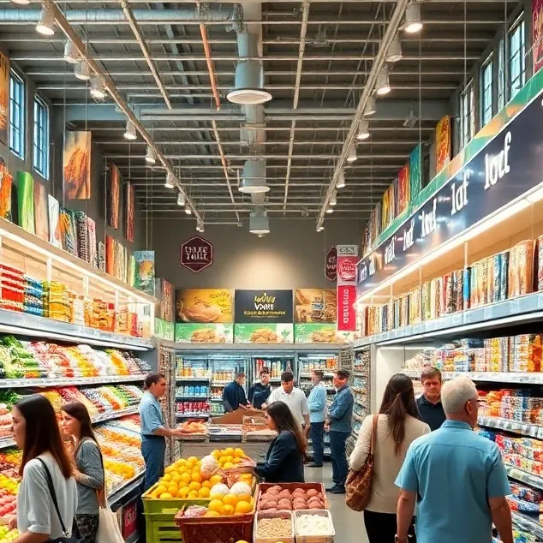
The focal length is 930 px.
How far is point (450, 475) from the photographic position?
4655 mm

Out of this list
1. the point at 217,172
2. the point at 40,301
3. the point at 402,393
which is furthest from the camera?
the point at 217,172

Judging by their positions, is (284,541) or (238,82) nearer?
(284,541)

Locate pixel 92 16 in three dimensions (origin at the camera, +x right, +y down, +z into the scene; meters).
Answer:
(-2.19, -3.11, 11.38)

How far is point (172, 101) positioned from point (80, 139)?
3.69 m

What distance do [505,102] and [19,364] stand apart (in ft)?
24.3

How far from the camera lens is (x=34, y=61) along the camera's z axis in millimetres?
13958

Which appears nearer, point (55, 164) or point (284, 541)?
point (284, 541)

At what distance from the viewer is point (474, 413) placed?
4739 mm

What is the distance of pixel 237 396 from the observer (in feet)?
60.1

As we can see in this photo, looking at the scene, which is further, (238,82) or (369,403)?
(369,403)

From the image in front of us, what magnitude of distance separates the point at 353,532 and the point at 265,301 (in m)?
14.1

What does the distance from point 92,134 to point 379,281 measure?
6672mm

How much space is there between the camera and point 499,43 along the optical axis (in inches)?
486

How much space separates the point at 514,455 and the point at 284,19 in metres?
7.12

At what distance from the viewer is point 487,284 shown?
7.38 metres

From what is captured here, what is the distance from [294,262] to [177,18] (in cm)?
1496

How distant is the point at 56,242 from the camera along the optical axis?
1281 cm

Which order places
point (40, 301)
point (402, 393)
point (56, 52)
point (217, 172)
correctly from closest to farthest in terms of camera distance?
point (402, 393) < point (40, 301) < point (56, 52) < point (217, 172)

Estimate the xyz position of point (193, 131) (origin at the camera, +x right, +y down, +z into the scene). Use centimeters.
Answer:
(-153, -277, 1847)

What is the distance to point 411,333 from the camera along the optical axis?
10807 millimetres

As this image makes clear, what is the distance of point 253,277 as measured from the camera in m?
25.7

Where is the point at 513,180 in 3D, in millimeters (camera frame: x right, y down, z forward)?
(1703, -642, 6654)
